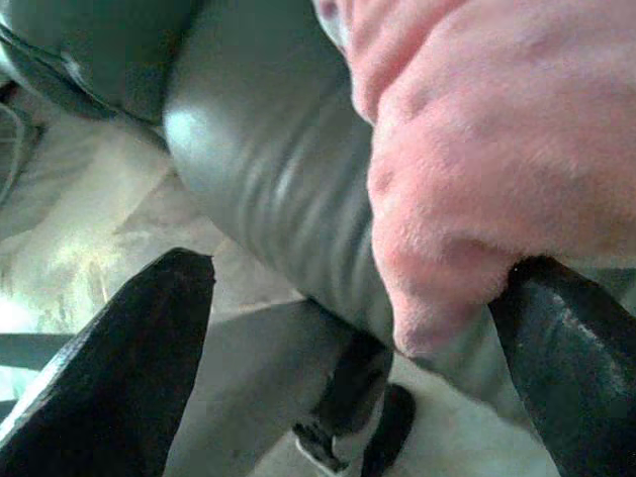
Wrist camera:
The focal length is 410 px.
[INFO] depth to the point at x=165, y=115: 28 cm.
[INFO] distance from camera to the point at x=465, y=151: 7 cm.
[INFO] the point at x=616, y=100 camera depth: 7 cm.
